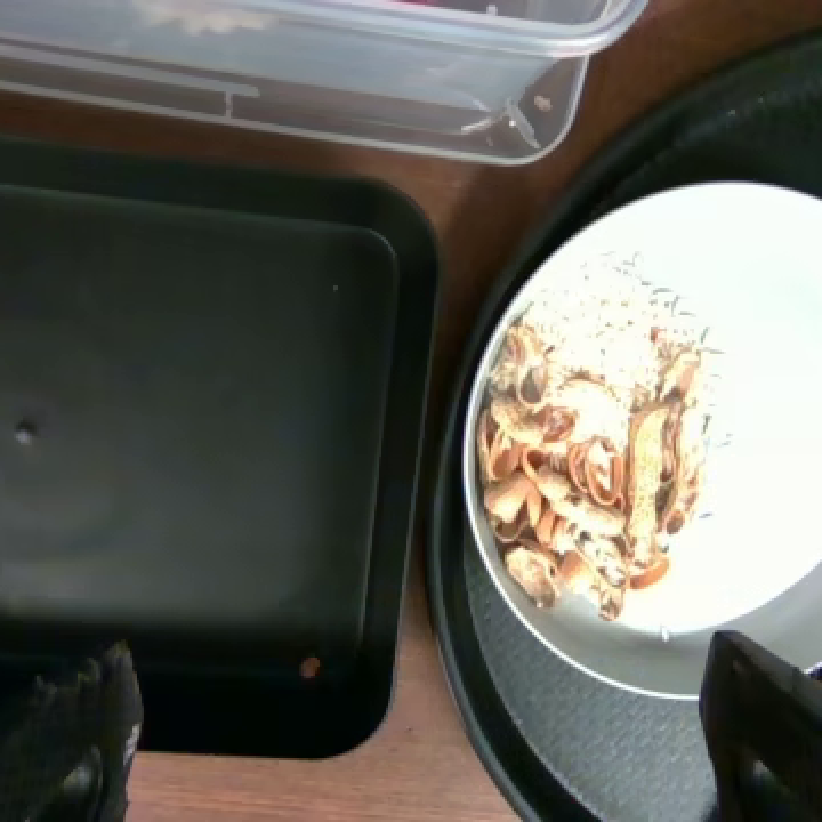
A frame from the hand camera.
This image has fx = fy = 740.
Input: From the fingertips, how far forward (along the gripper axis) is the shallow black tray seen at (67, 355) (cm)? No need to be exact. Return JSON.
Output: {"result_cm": 17}
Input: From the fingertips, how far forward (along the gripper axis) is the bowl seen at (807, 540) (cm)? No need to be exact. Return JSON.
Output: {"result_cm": 17}
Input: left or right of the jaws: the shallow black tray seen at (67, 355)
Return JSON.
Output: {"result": "left"}
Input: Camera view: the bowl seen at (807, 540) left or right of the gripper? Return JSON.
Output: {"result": "right"}
